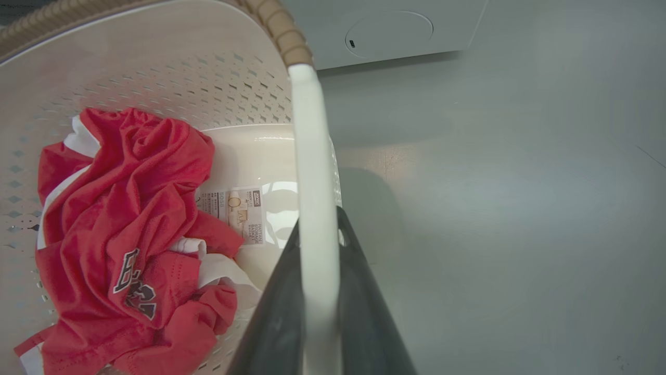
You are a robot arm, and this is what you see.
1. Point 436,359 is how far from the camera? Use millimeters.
The depth is 234 mm.
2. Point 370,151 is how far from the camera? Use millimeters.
The depth is 267 mm.
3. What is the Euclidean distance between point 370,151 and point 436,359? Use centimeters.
Best guess: 20.9 cm.
